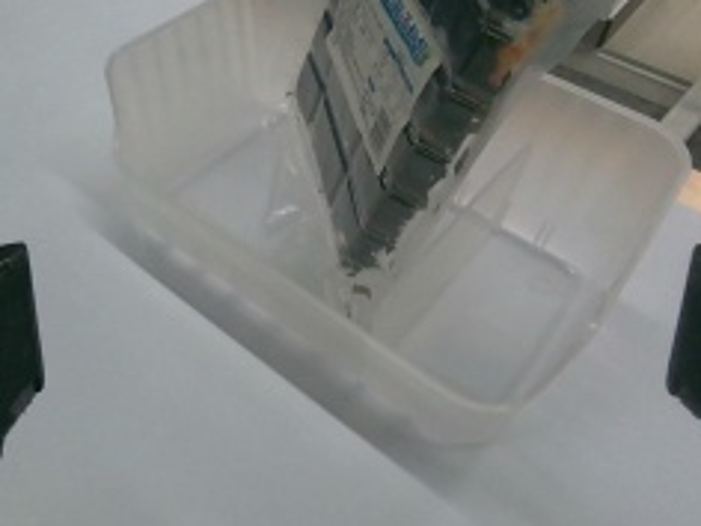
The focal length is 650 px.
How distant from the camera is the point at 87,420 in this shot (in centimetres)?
27.4

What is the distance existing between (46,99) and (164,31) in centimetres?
14.8

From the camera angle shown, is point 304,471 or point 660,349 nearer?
point 304,471

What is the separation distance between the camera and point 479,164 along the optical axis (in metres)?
0.347

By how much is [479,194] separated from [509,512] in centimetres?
15.4

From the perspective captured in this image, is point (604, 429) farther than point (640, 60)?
No

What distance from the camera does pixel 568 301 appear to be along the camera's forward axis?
33.6cm

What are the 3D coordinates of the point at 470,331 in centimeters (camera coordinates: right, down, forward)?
(5.7, 3.2, 31.9)

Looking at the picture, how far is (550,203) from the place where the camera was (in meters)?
0.336

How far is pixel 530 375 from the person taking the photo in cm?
30.7

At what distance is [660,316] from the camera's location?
333 mm

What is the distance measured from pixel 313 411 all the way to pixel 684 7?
1983 mm

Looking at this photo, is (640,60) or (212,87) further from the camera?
(640,60)

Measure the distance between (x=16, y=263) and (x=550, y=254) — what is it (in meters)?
0.309

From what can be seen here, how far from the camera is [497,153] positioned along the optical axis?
1.102ft

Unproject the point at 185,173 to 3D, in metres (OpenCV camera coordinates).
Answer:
(-0.095, -0.051, 0.364)

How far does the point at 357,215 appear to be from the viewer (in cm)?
28.2
